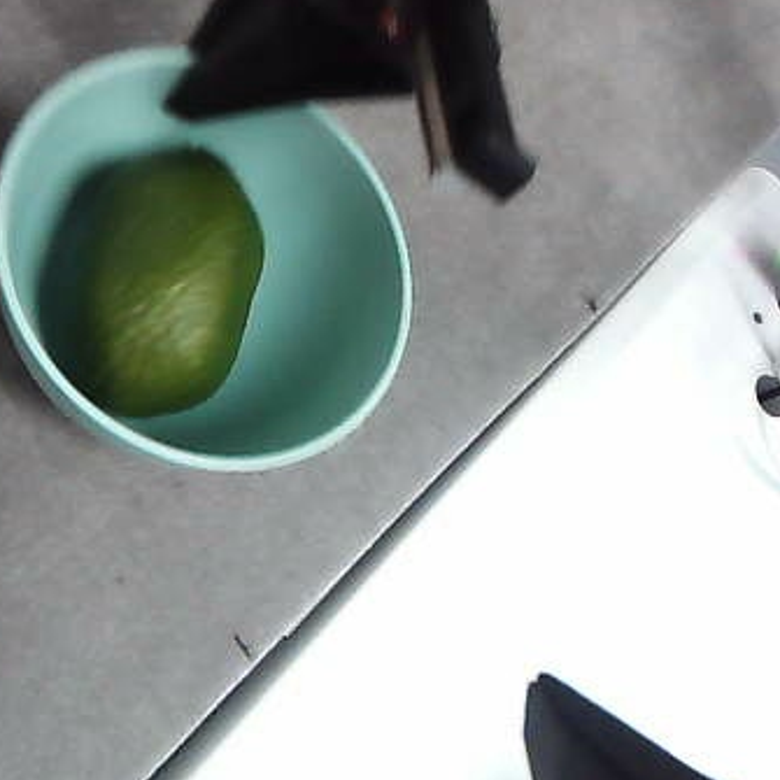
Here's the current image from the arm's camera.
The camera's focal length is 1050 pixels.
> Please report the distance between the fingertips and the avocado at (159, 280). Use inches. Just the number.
7.6
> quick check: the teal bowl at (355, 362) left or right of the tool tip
right
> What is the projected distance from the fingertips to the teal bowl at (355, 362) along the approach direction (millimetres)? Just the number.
209
